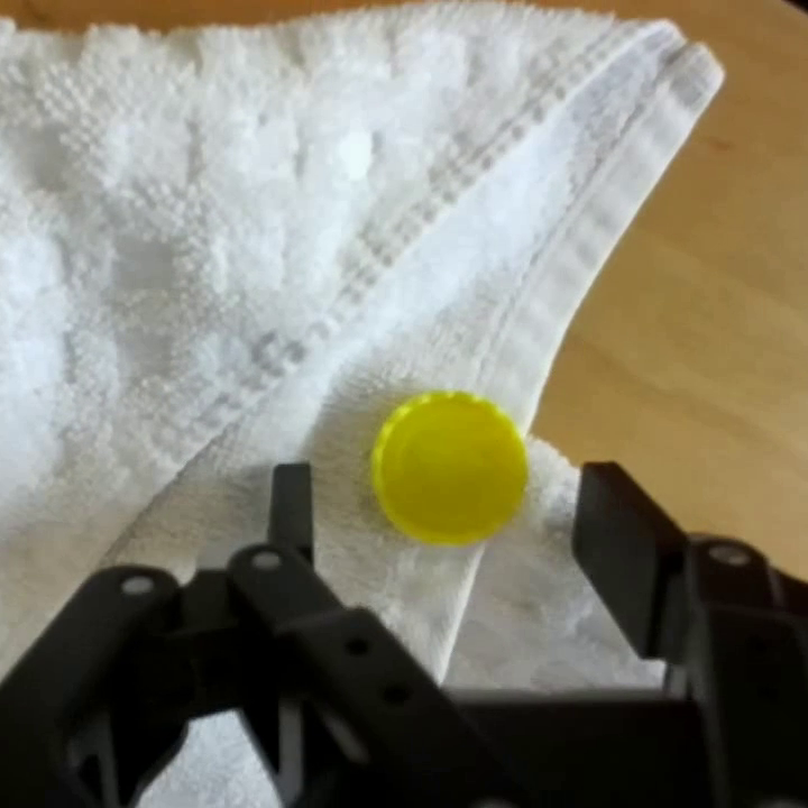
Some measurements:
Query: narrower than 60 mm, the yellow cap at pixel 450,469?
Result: Yes.
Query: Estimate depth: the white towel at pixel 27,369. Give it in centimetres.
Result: Roughly 13.5 cm.
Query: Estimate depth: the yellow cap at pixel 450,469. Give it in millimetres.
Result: It's roughly 162 mm from the lens.
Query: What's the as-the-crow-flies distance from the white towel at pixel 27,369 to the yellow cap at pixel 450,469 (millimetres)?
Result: Approximately 81 mm.
